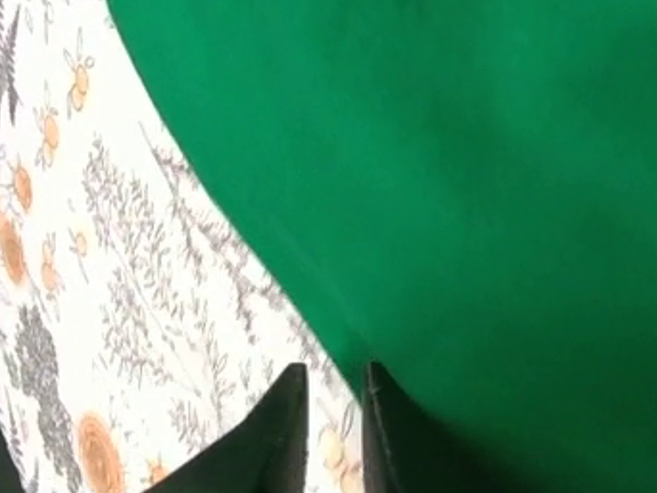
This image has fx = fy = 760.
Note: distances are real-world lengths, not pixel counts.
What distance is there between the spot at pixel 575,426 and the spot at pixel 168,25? 13.0cm.
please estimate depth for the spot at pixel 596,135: 10.6cm.
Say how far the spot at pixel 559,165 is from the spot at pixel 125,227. 16.3cm.
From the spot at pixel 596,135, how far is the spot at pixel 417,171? 3.5cm.
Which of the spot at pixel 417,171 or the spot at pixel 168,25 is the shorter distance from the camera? The spot at pixel 417,171.
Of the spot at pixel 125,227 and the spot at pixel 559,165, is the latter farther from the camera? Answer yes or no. No.
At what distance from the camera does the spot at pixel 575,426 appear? 11.6cm.
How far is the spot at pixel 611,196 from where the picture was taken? 10.6cm.
